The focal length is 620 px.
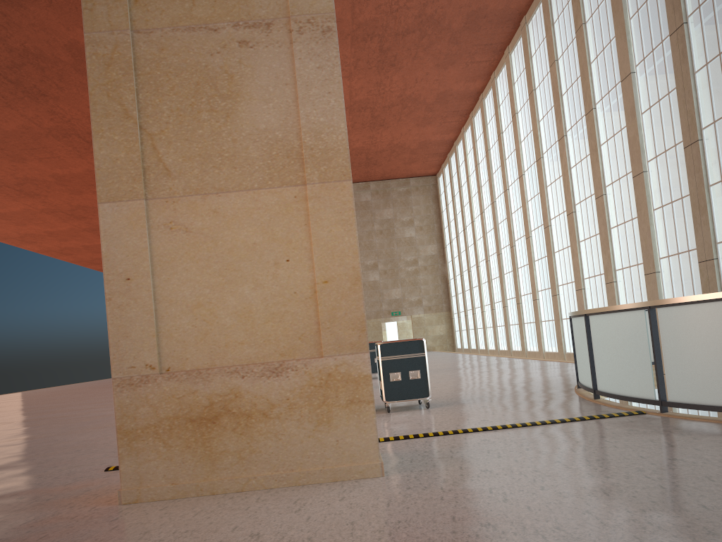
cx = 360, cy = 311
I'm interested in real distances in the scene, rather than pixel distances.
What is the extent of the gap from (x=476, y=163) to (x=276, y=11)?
39.5 metres

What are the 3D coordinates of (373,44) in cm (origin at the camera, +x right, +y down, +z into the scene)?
(66, -1431, 3337)

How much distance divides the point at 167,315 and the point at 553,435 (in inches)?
217

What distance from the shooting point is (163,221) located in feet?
24.3

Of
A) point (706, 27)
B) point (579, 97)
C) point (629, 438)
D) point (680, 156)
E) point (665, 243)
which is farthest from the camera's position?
point (579, 97)

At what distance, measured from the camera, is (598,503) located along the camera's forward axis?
5.37 meters

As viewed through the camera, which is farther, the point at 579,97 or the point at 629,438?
the point at 579,97

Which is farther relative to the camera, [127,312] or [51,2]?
[51,2]

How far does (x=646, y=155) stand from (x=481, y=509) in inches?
767

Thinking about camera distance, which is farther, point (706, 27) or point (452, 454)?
point (706, 27)

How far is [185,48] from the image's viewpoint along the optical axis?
752cm

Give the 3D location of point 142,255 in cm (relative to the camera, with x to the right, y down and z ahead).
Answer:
(-257, -66, 736)

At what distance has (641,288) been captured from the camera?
2275 centimetres

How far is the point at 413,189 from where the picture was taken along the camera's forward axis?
62.2 meters

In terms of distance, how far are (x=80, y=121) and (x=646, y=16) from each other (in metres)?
33.5

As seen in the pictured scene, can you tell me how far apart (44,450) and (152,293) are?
7.66 meters

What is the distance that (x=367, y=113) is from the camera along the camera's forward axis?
43.4 meters

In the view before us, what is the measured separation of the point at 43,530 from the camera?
6374mm

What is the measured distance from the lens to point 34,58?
1233 inches

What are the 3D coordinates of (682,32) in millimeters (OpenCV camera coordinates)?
(9503, -8255, 18422)

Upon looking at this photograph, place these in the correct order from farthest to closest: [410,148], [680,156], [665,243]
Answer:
[410,148], [665,243], [680,156]

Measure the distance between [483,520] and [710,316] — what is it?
541 centimetres

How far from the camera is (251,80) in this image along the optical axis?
7.53 meters
